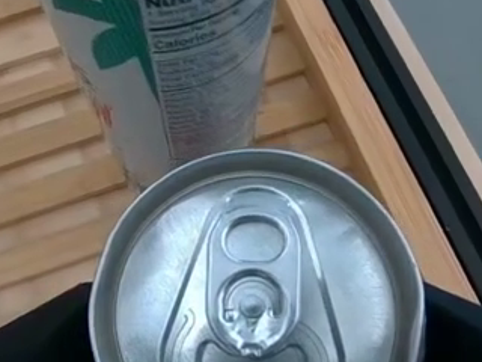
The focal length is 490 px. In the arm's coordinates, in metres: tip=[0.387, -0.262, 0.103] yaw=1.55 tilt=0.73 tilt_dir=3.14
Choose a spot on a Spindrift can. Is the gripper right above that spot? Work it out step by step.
Spindrift can: at (259, 300)
Where the gripper would land: (256, 299)
Error right in the image ≈ -0.002 m
Error up in the image ≈ -0.006 m
Image right, in the arm's axes = (cos(yaw), sin(yaw)) = (cos(1.55), sin(1.55)) = (0.021, 1.000)
Image up, in the arm's axes = (-sin(yaw), cos(yaw)) = (-1.000, 0.021)
Move = error right · image right + error up · image up = -0.002 · (0.021, 1.000) + (-0.006) · (-1.000, 0.021) = (0.006, -0.002) m
Goal = tip + move = (0.387, -0.262) + (0.006, -0.002) = (0.393, -0.264) m
Length of the move = √(0.006² + (-0.002)²) = 0.006 m
Lined up (within 0.02 m)? 0.006 < 0.02, so yes
